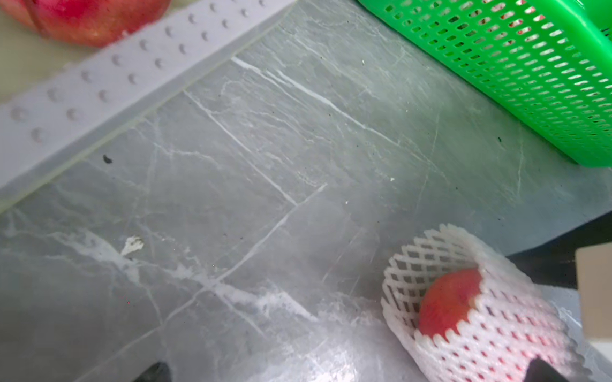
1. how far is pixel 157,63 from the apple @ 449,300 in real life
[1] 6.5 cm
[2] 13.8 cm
2
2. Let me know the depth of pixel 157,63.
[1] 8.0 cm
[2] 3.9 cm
1
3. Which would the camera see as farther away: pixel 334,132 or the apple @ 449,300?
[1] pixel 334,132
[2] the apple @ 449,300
1
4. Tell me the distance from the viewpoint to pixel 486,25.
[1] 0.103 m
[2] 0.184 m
2
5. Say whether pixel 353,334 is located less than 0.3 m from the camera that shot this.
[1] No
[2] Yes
2
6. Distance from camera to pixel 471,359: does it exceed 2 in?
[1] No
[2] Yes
2
